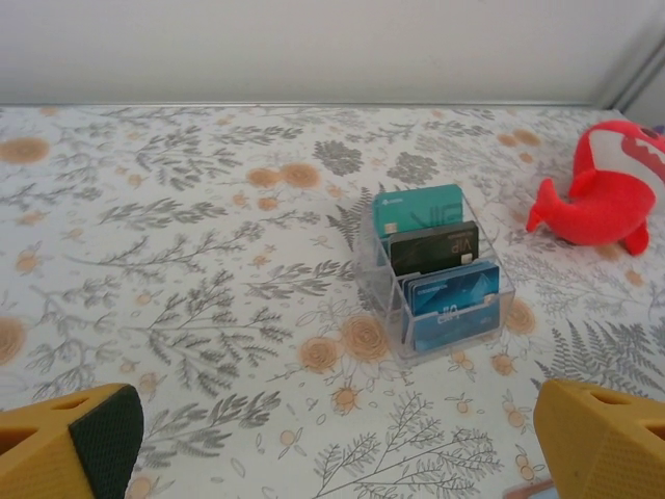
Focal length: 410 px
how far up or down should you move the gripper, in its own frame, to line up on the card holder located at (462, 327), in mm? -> down: 126 mm
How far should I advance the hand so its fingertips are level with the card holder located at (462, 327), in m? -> 0.202 m
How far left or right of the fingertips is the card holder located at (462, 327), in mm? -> right: 104 mm
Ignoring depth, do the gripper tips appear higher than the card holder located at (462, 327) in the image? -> no
